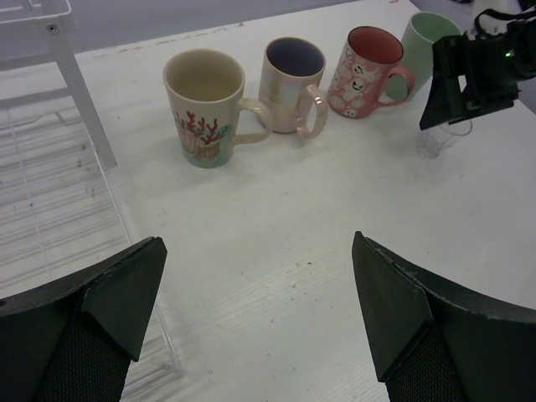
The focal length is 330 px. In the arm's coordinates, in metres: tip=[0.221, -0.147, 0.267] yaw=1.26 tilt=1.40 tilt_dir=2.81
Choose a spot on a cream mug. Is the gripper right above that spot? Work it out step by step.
Cream mug: at (203, 79)
Going straight down, the gripper lands at: (235, 345)
Offset right in the image ≈ -0.059 m
Offset up in the image ≈ 0.292 m
Image right, in the arm's axes = (cos(yaw), sin(yaw)) = (cos(1.26), sin(1.26)) = (0.306, 0.952)
Image up, in the arm's axes = (-sin(yaw), cos(yaw)) = (-0.952, 0.306)
Move = offset right * image right + offset up * image up = -0.059 * (0.306, 0.952) + 0.292 * (-0.952, 0.306) = (-0.296, 0.033) m
New position = tip + move = (0.221, -0.147) + (-0.296, 0.033) = (-0.075, -0.114) m
Length of the move = sqrt((-0.296)^2 + 0.033^2) = 0.298 m
Lined up (within 0.02 m)? 0.298 >= 0.02, so no
